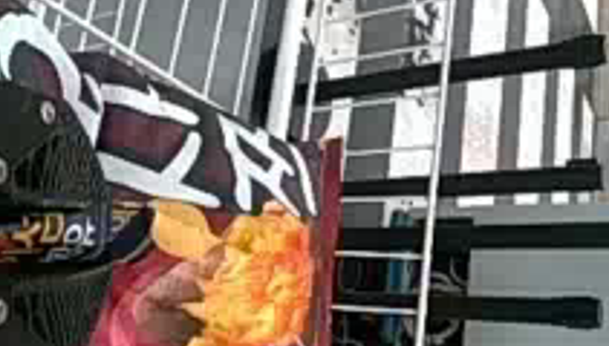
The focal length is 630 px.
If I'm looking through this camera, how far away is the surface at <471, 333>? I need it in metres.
It's roughly 1.969 m from the lens.
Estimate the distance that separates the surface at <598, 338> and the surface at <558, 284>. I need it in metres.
Somewhere around 0.200 m.
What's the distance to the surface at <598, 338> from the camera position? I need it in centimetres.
Somewhere near 175.9 cm.
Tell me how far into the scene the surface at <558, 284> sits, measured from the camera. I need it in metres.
Roughly 1.877 m.
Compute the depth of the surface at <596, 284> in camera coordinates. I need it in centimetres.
I'd estimate 181.6 cm.
